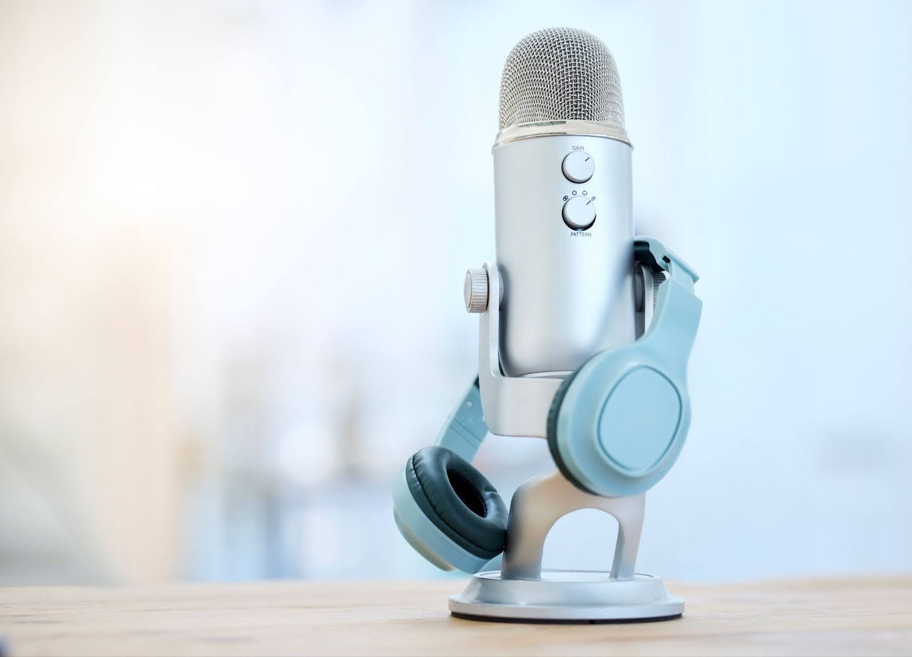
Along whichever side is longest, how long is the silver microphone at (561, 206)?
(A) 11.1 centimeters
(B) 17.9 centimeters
B
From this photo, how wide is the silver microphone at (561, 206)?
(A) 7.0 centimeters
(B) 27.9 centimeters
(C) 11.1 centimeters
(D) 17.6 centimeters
A
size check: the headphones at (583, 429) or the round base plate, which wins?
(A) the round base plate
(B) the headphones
B
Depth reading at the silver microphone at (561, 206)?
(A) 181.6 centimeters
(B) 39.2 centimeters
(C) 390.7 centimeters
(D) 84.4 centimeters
D
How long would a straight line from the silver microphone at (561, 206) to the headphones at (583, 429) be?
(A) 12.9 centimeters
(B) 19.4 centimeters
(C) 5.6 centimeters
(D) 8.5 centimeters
A
